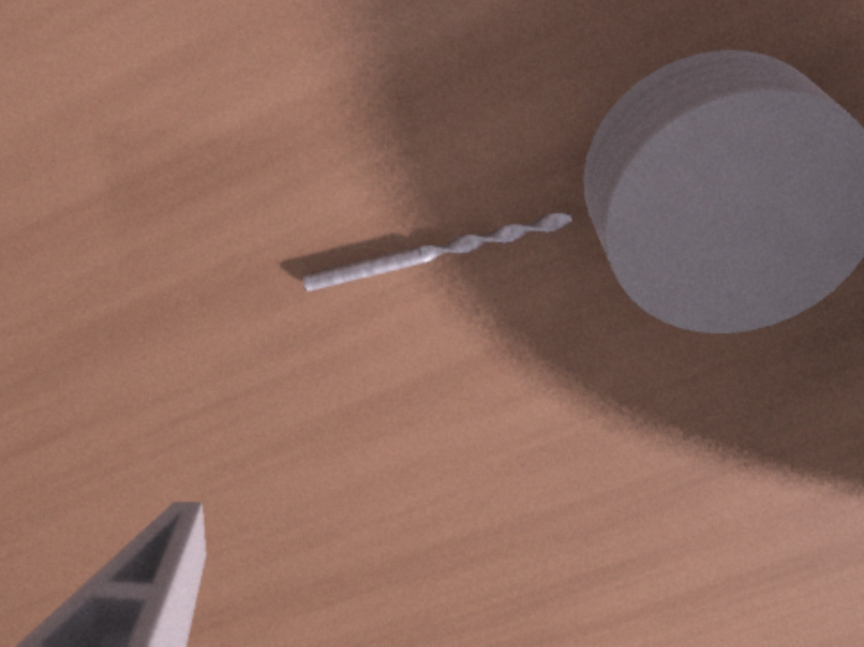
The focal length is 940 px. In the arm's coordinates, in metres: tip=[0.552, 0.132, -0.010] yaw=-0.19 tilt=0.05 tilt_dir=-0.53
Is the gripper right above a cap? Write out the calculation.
Cap: at (732, 192)
Where the gripper would land: (497, 236)
Gap right in the picture ≈ 0.033 m
Gap up in the picture ≈ 0.020 m
Picture right, in the arm's axes = (cos(yaw), sin(yaw)) = (cos(-0.19), sin(-0.19)) = (0.982, -0.189)
Picture up, in the arm's axes = (-sin(yaw), cos(yaw)) = (0.189, 0.982)
Move = gap right × picture right + gap up × picture up = 0.033 × (0.982, -0.189) + 0.020 × (0.189, 0.982) = (0.036, 0.013) m
Target = tip + move = (0.552, 0.132) + (0.036, 0.013) = (0.588, 0.145) m
Distance to move = √(0.036² + 0.013²) = 0.038 m
Lined up (within 0.02 m)? 0.038 ≥ 0.02, so no
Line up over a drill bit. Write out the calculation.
Drill bit: at (427, 253)
Where the gripper would land: (497, 236)
Gap right in the picture ≈ -0.012 m
Gap up in the picture ≈ -0.002 m
Picture right, in the arm's axes = (cos(yaw), sin(yaw)) = (cos(-0.19), sin(-0.19)) = (0.982, -0.189)
Picture up, in the arm's axes = (-sin(yaw), cos(yaw)) = (0.189, 0.982)
Move = gap right × picture right + gap up × picture up = -0.012 × (0.982, -0.189) + (-0.002) × (0.189, 0.982) = (-0.012, 0.000) m
Target = tip + move = (0.552, 0.132) + (-0.012, 0.000) = (0.540, 0.132) m
Distance to move = √((-0.012)² + 0.000²) = 0.012 m
Lined up before moving (within 0.02 m)? 0.012 < 0.02, so yes
